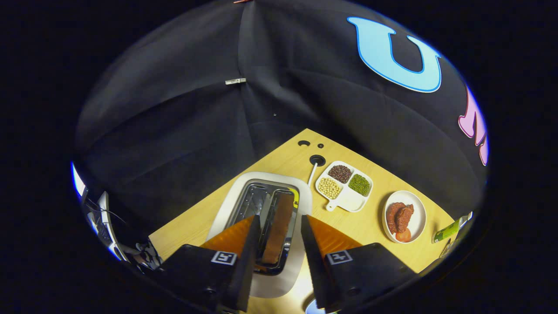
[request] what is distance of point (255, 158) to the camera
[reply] around 90.3 centimetres
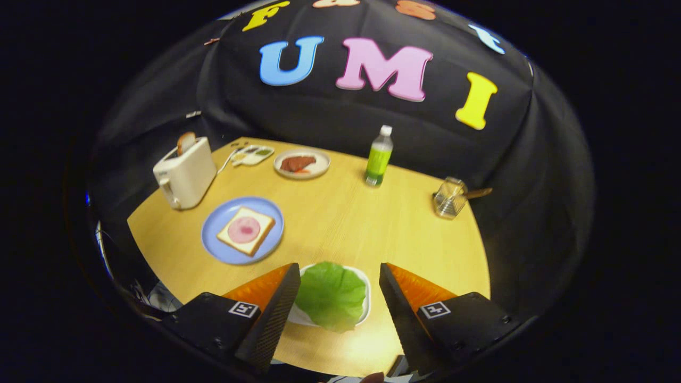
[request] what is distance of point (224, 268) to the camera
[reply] around 26.7 centimetres
